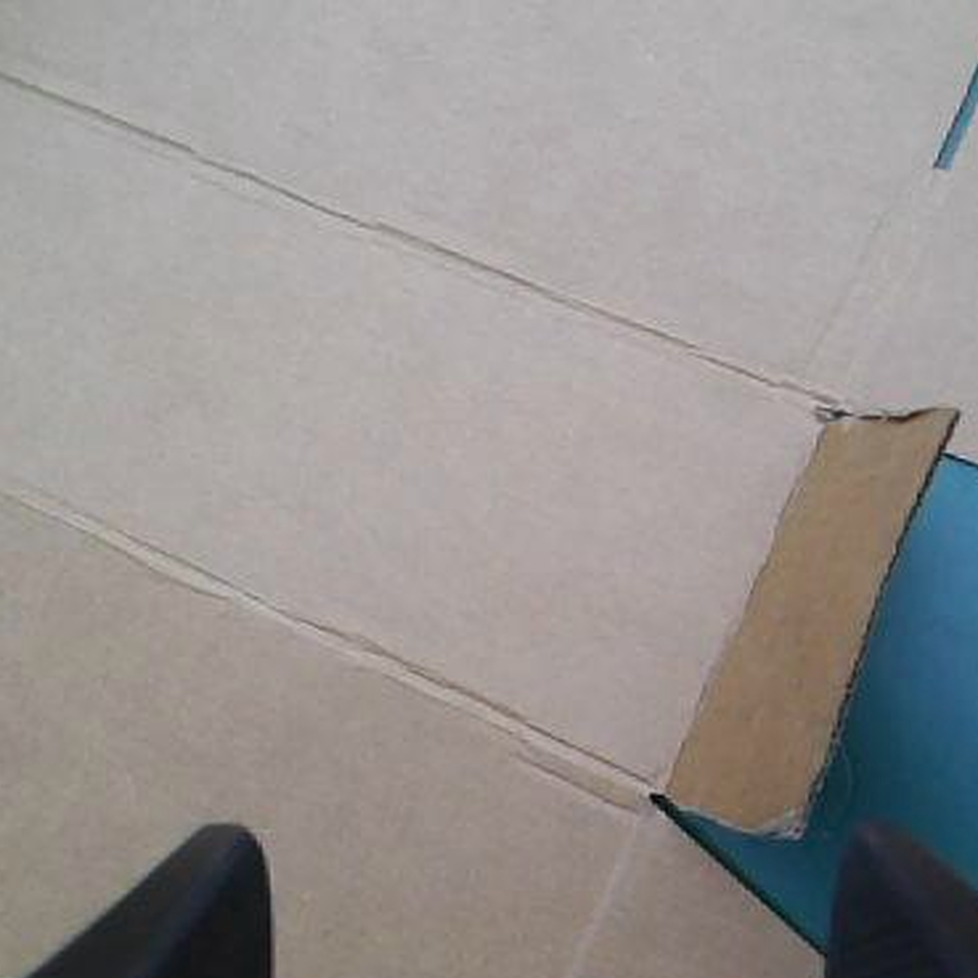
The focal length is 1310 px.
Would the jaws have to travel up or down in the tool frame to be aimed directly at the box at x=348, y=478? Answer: down
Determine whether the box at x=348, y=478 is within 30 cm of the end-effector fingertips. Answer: yes
